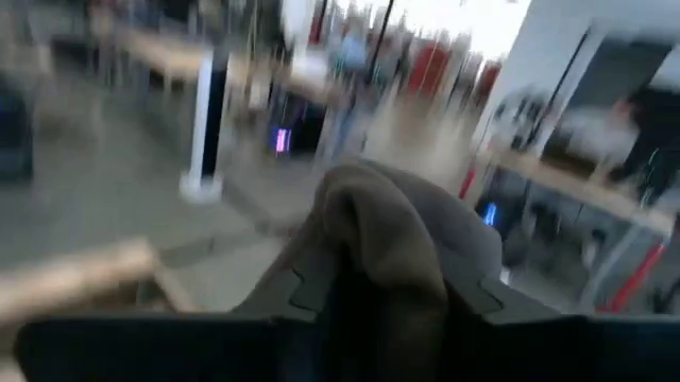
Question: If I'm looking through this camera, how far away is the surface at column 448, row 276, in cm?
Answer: 7.2 centimetres.

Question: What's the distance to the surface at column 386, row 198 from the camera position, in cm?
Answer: 7.9 centimetres.

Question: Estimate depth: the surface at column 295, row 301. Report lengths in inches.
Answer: 2.4 inches.

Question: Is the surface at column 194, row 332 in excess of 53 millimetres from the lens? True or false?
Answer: False.

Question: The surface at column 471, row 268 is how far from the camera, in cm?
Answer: 7.5 centimetres.

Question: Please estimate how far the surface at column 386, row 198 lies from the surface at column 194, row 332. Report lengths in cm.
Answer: 5.2 centimetres.

